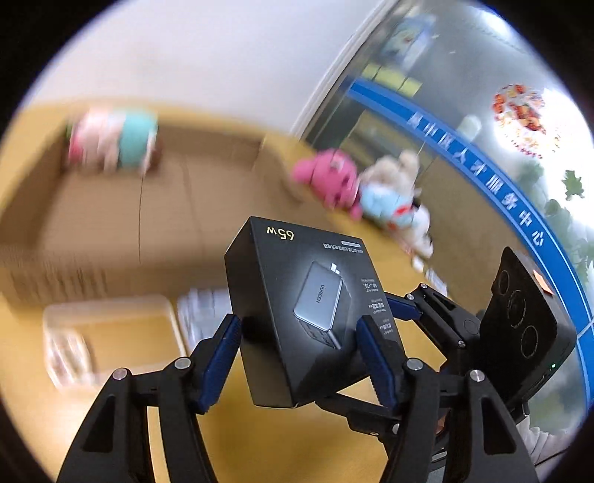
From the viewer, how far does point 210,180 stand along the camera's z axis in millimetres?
383

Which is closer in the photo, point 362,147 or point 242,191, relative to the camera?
point 242,191

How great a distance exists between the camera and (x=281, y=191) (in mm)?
417

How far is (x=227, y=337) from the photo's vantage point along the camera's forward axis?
91mm

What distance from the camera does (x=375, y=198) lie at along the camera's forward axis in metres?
0.601

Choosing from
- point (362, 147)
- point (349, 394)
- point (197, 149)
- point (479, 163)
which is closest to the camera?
point (349, 394)

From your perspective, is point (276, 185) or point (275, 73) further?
point (275, 73)

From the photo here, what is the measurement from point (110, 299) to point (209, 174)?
31.8cm

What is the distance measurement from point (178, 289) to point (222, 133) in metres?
0.369

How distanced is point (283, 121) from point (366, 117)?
1.258 feet

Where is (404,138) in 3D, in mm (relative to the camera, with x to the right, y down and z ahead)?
(413, -459, 731)

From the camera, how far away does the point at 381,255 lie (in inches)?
21.53

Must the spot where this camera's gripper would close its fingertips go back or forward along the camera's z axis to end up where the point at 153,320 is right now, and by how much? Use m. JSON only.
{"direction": "forward", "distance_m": 0.054}

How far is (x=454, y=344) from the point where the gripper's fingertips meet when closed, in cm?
13.1

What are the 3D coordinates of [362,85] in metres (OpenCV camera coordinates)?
(0.302, -0.795, 0.804)

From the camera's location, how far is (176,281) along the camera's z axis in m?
0.177

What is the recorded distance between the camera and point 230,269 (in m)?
0.127

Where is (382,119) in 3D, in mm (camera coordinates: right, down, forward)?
(356, -576, 779)

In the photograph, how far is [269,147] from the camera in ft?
1.502

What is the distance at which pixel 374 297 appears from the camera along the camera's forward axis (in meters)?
0.135

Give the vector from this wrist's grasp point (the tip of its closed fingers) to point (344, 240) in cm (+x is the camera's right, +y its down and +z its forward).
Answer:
(3.2, -4.5, 1.9)

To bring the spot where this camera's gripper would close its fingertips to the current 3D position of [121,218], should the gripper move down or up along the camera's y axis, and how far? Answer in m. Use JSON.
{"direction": "up", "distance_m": 0.084}

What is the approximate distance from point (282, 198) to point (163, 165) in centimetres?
24.0

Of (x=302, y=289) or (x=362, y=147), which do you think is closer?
(x=302, y=289)

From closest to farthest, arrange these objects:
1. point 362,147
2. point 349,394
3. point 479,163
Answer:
point 349,394 < point 479,163 < point 362,147

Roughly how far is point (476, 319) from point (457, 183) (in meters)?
0.670

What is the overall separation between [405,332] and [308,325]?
0.358m
